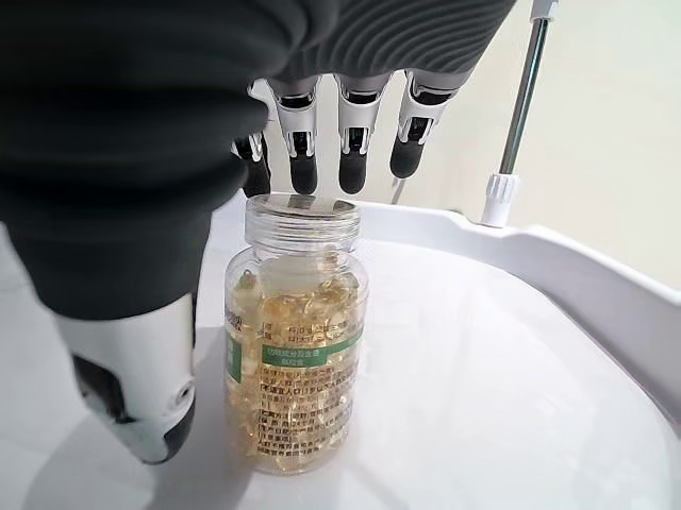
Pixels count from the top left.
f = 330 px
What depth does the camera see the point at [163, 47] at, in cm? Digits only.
4.0
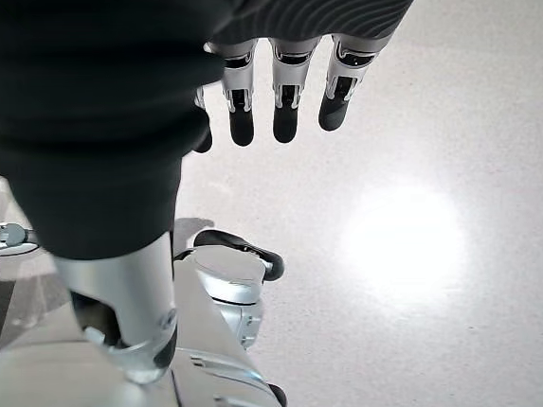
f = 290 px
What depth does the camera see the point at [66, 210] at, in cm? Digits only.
5.3
